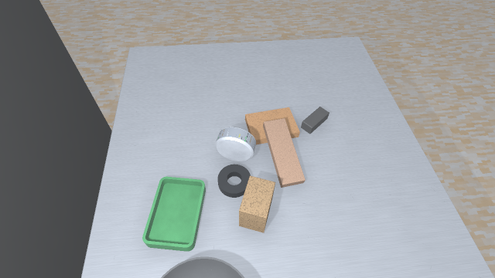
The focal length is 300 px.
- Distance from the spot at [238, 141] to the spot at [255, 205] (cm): 14
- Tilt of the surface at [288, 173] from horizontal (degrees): 9
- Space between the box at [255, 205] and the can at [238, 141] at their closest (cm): 7
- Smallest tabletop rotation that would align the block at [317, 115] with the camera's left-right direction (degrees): 45
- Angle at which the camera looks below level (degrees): 53
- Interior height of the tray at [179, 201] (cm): 2
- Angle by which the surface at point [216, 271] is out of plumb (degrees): 27
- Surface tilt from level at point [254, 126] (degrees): 0
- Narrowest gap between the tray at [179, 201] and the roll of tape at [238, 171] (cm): 3
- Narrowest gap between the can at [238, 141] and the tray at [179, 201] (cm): 8
